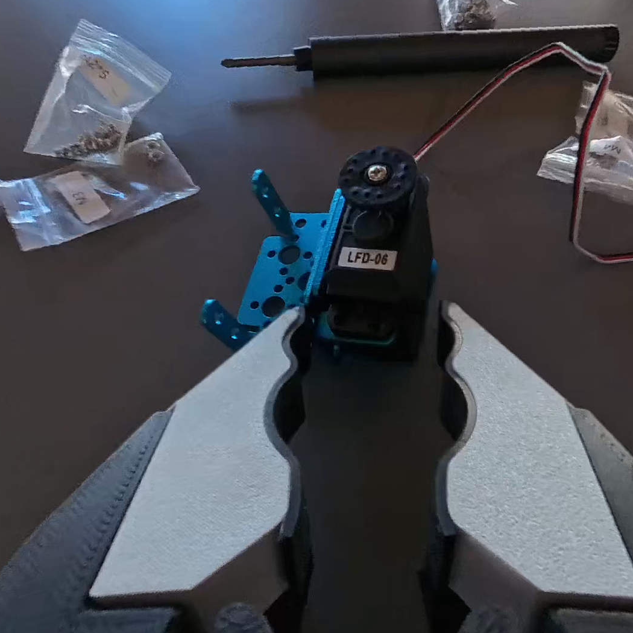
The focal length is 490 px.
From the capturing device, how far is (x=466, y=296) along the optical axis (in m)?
0.174

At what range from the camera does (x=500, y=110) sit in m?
0.227

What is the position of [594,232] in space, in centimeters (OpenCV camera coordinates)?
(11.5, -3.4, 18.8)

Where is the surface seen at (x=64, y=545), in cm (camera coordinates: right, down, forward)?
(-3.5, 3.3, 7.2)

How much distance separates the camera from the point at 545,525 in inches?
2.57

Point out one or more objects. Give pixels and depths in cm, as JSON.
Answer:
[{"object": "black servo", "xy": [381, 263], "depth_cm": 12.6}, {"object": "black screwdriver", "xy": [456, 50], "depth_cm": 23.1}, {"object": "blue perforated bracket", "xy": [278, 270], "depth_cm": 17.6}]

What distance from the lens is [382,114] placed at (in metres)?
0.226

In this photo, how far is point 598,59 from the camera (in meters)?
0.238

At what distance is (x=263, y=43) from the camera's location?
0.833ft

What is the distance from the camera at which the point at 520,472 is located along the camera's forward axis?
7.4cm

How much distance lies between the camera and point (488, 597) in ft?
0.206
